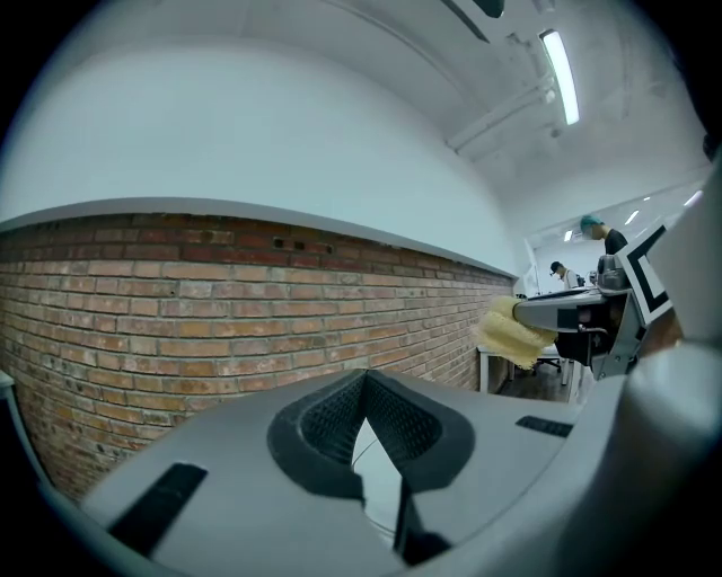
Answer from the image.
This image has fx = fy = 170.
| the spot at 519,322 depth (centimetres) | 15.7 |
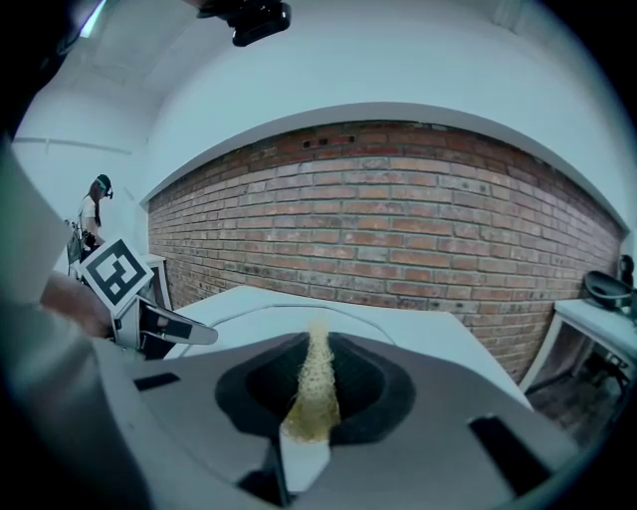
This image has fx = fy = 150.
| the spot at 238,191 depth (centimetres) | 70.2 |
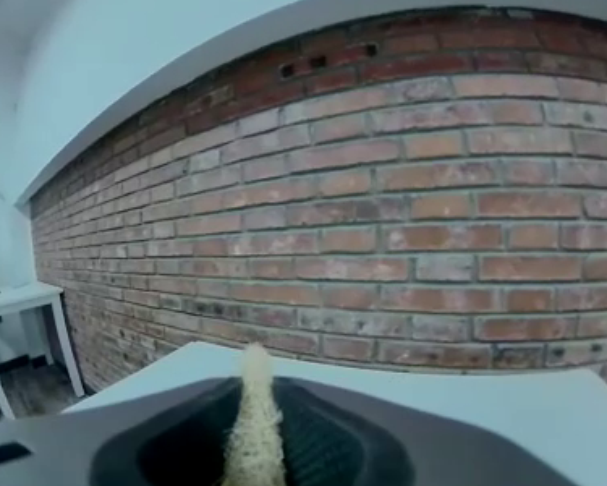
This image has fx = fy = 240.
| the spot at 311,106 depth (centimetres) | 50.8 |
